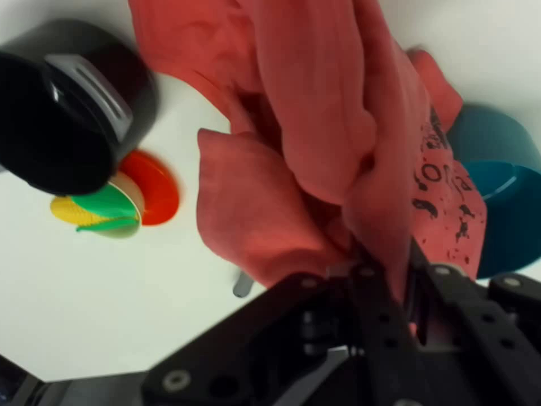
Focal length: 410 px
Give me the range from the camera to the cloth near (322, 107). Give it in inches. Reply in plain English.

In this image, the depth of the cloth near (322, 107) is roughly 5.6 inches.

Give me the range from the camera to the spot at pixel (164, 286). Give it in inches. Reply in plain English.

In this image, the depth of the spot at pixel (164, 286) is roughly 21.8 inches.

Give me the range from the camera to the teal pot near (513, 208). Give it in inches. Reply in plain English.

In this image, the depth of the teal pot near (513, 208) is roughly 12.6 inches.

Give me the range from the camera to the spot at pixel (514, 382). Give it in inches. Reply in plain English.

In this image, the depth of the spot at pixel (514, 382) is roughly 2.8 inches.

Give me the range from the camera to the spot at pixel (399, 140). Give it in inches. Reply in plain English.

In this image, the depth of the spot at pixel (399, 140) is roughly 5.6 inches.

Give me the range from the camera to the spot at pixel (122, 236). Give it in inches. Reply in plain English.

In this image, the depth of the spot at pixel (122, 236) is roughly 16.6 inches.

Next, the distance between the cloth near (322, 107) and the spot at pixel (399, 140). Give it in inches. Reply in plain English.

Measured point to point, the cloth near (322, 107) and the spot at pixel (399, 140) are 1.2 inches apart.

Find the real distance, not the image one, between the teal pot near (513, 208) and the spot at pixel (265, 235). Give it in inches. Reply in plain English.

distance from the teal pot near (513, 208) to the spot at pixel (265, 235) is roughly 9.9 inches

